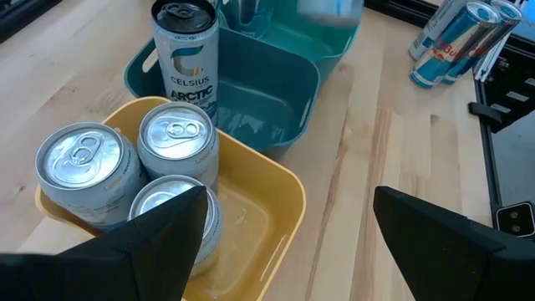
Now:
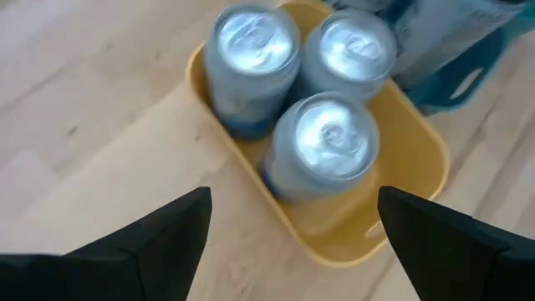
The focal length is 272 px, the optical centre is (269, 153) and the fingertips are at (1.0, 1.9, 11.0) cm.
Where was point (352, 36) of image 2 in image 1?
[170, 124]
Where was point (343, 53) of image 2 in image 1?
[167, 139]
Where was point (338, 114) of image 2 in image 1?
[175, 192]
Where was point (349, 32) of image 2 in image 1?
[167, 121]
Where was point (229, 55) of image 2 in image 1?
[59, 179]
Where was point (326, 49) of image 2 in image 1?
[150, 142]
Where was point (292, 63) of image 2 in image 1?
[123, 163]
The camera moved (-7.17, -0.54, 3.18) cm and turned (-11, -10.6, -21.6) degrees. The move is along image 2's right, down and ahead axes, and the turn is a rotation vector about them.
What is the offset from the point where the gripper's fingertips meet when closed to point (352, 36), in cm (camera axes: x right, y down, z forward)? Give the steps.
Match in image 1: (170, 124)
Lens distortion: small
Without the rotation = (170, 124) rotated by (11, 10.6, 21.6) degrees = (247, 47)
Parallax in x = 247 - 352 = -105 px
Pixels from centre = 247 - 269 = -22 px
Depth = (focal length * move right - pixels from centre * move ahead) / parallax = (272 * (-7.17) - (-22) * 3.18) / (-105) = (-1950.24 - (-69.96)) / (-105) = -1880.28 / (-105) = 17.9 cm
Right of the camera = (x - centre x) * depth / focal length = (352 - 269) * 17.9 / 272 = 5.5 cm
Down from the camera = (y - centre y) * depth / focal length = (36 - 153) * 17.9 / 272 = -7.7 cm
Offset = (right, down, depth) - fingertips = (5.5, -7.7, 17.9) - (1.0, 1.9, 11.0) = (4.5, -9.6, 6.9) cm
If I closed now, would that point be between the fingertips? no
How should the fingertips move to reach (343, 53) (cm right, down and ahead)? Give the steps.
Match in image 1: (167, 139)
Lens distortion: small
Without the rotation = (167, 139) rotated by (11, 10.6, 21.6) degrees = (239, 61)
Parallax in x = 239 - 343 = -104 px
Pixels from centre = 239 - 269 = -30 px
Depth = (focal length * move right - pixels from centre * move ahead) / parallax = (272 * (-7.17) - (-30) * 3.18) / (-104) = (-1950.24 - (-95.4)) / (-104) = -1854.84 / (-104) = 17.8 cm
Right of the camera = (x - centre x) * depth / focal length = (343 - 269) * 17.8 / 272 = 4.8 cm
Down from the camera = (y - centre y) * depth / focal length = (53 - 153) * 17.8 / 272 = -6.5 cm
Offset = (right, down, depth) - fingertips = (4.8, -6.5, 17.8) - (1.0, 1.9, 11.0) = (3.8, -8.4, 6.8) cm
If I closed now, would that point be between the fingertips? no
